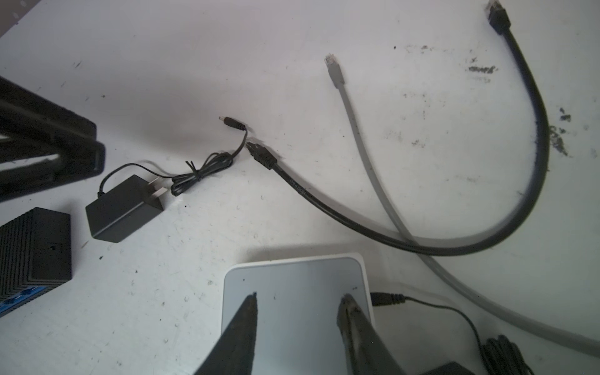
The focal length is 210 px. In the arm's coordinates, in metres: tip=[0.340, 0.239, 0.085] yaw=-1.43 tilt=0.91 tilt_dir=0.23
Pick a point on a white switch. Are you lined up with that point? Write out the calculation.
White switch: at (292, 279)
Where the gripper would land if it went straight down: (306, 299)
Gap right in the image ≈ -0.009 m
Gap up in the image ≈ 0.011 m
Image right, in the arm's axes = (cos(yaw), sin(yaw)) = (cos(-1.43), sin(-1.43)) = (0.140, -0.990)
Image up, in the arm's axes = (-sin(yaw), cos(yaw)) = (0.990, 0.140)
Move = gap right · image right + gap up · image up = -0.009 · (0.140, -0.990) + 0.011 · (0.990, 0.140) = (0.010, 0.010) m
Goal = tip + move = (0.340, 0.239) + (0.010, 0.010) = (0.350, 0.249) m
Length of the move = √(0.010² + 0.010²) = 0.014 m
Lined up (within 0.02 m)? 0.014 < 0.02, so yes
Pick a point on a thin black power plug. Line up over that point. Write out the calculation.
Thin black power plug: at (386, 298)
Where the gripper would land if it went straight down: (306, 299)
Gap right in the image ≈ 0.056 m
Gap up in the image ≈ -0.001 m
Image right, in the arm's axes = (cos(yaw), sin(yaw)) = (cos(-1.43), sin(-1.43)) = (0.140, -0.990)
Image up, in the arm's axes = (-sin(yaw), cos(yaw)) = (0.990, 0.140)
Move = gap right · image right + gap up · image up = 0.056 · (0.140, -0.990) + (-0.001) · (0.990, 0.140) = (0.007, -0.056) m
Goal = tip + move = (0.340, 0.239) + (0.007, -0.056) = (0.347, 0.183) m
Length of the move = √(0.007² + (-0.056)²) = 0.056 m
Lined up before the move (within 0.02 m)? 0.056 ≥ 0.02, so no
